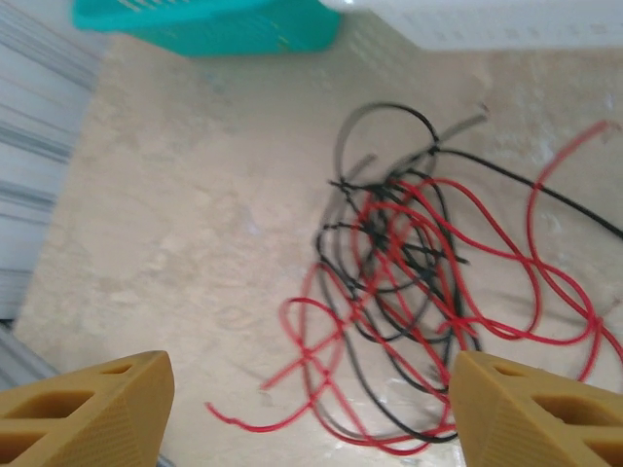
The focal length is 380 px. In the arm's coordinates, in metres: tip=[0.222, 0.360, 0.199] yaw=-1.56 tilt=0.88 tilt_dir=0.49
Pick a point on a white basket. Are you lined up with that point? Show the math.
White basket: pixel (440, 24)
Where the gripper would land if lowered straight down: (450, 352)
Error right in the image ≈ 0.025 m (measured parallel to the ground, though from here the point appears left of the landing spot)
Error up in the image ≈ 0.186 m
Image right, in the arm's axes = (cos(yaw), sin(yaw)) = (cos(-1.56), sin(-1.56)) = (0.011, -1.000)
Image up, in the arm's axes = (-sin(yaw), cos(yaw)) = (1.000, 0.011)
Move = error right × image right + error up × image up = 0.025 × (0.011, -1.000) + 0.186 × (1.000, 0.011) = (0.186, -0.023) m
New position = tip + move = (0.222, 0.360) + (0.186, -0.023) = (0.408, 0.337) m
Distance to move = √(0.186² + (-0.023)²) = 0.187 m
Lined up (within 0.02 m)? 0.187 ≥ 0.02, so no
